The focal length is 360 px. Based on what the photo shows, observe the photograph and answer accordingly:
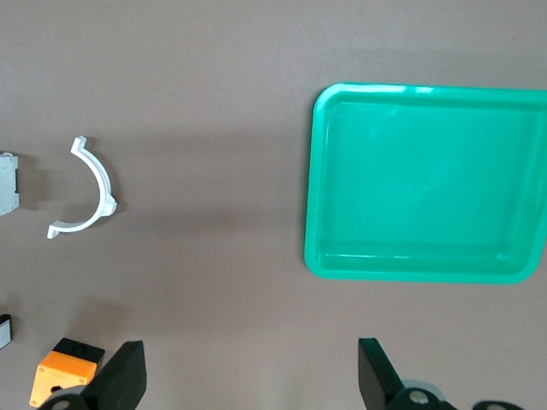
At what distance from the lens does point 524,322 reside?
22.08 inches

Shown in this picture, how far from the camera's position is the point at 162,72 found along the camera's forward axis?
0.461 metres

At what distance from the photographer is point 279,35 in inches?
17.64

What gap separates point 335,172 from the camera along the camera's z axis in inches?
19.53

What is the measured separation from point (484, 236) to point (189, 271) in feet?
1.430

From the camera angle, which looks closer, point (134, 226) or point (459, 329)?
point (134, 226)

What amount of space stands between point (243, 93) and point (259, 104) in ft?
0.084

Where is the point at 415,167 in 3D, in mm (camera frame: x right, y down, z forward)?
(193, -52, 492)

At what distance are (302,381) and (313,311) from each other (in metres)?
0.137

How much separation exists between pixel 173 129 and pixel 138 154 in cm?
6.1

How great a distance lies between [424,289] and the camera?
0.545m

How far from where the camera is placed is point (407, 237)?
0.521m

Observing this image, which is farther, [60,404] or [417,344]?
[417,344]

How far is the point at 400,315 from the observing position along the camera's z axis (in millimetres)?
559

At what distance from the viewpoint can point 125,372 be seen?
12.8 centimetres

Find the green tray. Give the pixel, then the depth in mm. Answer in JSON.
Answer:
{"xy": [441, 184], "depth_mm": 499}

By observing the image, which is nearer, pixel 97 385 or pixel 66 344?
pixel 97 385

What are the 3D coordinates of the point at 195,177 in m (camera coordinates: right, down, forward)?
(-0.107, -0.038, 0.499)
